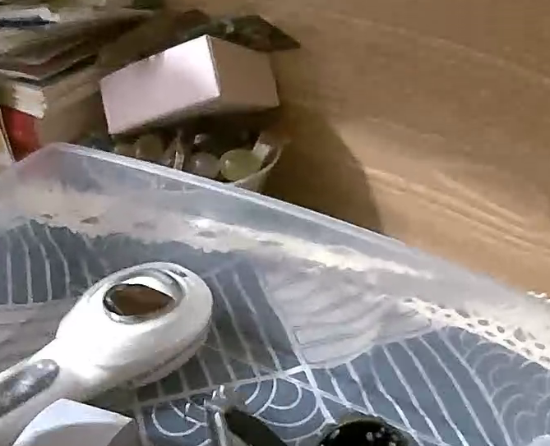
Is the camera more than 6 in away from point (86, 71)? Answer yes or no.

yes

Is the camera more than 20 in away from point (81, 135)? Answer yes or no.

no

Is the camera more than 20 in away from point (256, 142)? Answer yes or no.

no

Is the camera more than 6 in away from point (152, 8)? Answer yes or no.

yes

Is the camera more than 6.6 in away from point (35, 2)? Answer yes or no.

yes

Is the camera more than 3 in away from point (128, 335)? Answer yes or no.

yes

